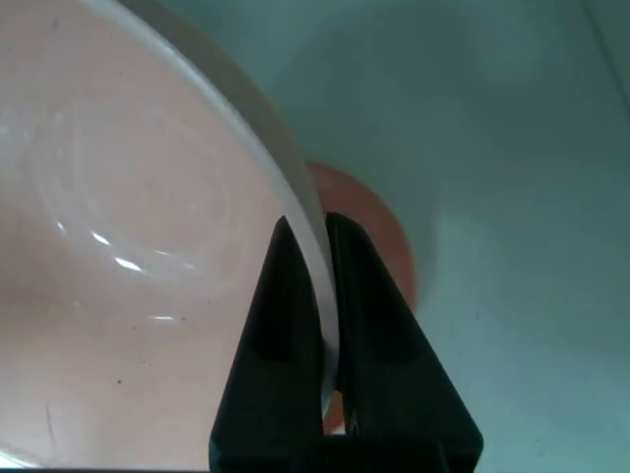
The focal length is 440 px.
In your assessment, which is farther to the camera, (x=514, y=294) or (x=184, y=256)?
(x=514, y=294)

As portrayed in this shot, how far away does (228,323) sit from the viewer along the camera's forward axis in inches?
5.71

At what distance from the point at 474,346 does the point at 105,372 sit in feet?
0.587

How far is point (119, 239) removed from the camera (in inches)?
6.02

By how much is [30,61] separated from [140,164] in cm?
4.0

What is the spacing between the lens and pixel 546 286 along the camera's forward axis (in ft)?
0.831

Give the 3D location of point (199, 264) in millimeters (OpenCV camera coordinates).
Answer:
(-39, 10, 148)

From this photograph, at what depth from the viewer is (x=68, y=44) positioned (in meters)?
0.112

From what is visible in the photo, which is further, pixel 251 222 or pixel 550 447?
pixel 550 447

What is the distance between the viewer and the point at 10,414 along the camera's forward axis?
0.473 ft

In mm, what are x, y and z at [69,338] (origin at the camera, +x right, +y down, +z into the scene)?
(-91, 38, 158)

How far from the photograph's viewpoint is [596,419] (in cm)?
20.8

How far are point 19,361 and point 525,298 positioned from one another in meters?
0.242

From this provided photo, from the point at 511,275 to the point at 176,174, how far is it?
0.204 m

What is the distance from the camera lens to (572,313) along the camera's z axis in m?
0.241

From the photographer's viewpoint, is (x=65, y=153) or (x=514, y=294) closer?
(x=65, y=153)

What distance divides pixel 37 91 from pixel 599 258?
0.924ft

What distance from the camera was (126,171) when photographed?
13.9 cm

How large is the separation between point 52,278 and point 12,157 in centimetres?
4.6

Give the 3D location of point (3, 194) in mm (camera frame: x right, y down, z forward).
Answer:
(-106, -14, 144)

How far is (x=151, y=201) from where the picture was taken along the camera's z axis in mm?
143
